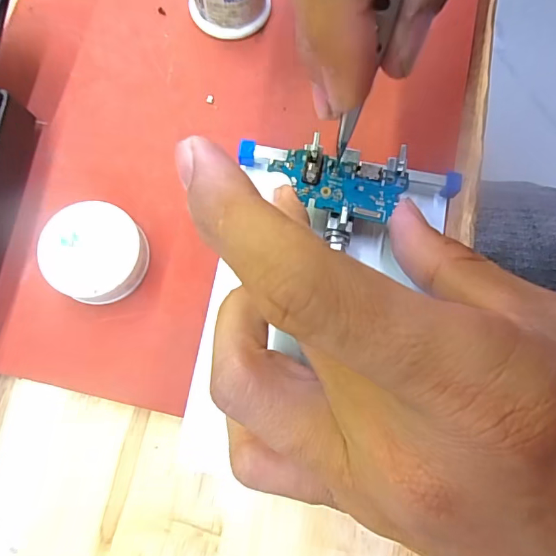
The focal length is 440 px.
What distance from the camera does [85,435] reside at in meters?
0.16

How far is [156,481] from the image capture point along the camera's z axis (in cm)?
15.4

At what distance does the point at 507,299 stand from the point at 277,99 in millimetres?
120

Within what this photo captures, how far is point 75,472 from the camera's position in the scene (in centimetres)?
15.5

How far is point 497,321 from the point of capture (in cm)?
8.4

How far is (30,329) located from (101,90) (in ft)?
0.33

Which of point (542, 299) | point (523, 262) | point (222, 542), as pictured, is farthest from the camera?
point (523, 262)

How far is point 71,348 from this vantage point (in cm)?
15.7

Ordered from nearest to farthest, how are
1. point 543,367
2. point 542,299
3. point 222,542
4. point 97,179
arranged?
point 543,367
point 542,299
point 222,542
point 97,179

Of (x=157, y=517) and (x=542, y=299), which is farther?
(x=157, y=517)

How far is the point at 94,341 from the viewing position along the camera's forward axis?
0.16 m

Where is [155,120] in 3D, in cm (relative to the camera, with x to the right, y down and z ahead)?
(-5.0, -6.4, 17.9)

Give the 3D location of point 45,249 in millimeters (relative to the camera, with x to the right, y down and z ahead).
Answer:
(-80, -10, 152)

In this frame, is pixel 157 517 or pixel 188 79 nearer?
pixel 157 517

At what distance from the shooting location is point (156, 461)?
0.509 ft

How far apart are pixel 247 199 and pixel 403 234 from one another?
2.79 inches

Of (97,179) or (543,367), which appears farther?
(97,179)

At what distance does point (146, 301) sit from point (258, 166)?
0.216 ft

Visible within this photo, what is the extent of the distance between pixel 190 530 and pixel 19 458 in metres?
0.07

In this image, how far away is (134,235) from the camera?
15.7 centimetres

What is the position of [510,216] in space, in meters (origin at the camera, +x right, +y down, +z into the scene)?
(0.164, -0.043, 0.312)

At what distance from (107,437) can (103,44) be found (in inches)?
6.26

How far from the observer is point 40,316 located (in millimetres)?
160
